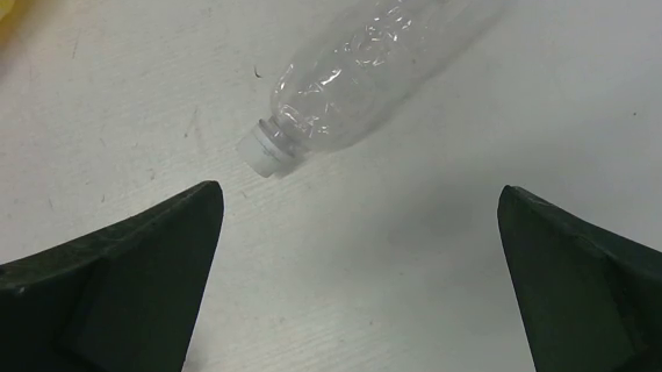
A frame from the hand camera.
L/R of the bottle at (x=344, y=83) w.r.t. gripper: left
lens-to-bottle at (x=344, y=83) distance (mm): 277
